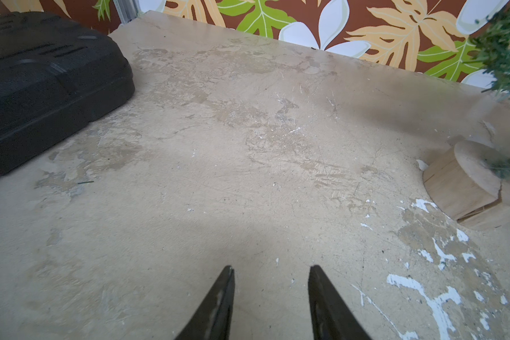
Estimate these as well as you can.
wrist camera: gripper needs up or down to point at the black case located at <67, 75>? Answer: up
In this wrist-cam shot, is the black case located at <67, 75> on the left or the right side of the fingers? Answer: left
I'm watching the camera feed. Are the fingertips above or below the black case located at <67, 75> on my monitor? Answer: below
